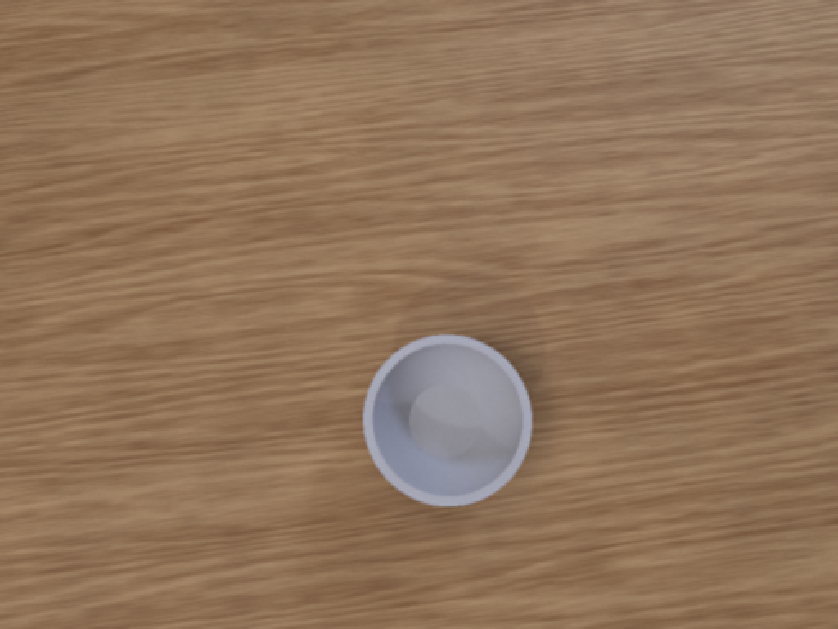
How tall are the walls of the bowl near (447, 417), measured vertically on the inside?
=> 2.9 centimetres
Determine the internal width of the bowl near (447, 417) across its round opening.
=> 7.2 centimetres
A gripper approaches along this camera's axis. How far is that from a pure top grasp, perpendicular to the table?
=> 14 deg
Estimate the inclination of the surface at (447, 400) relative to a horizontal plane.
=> 0 deg
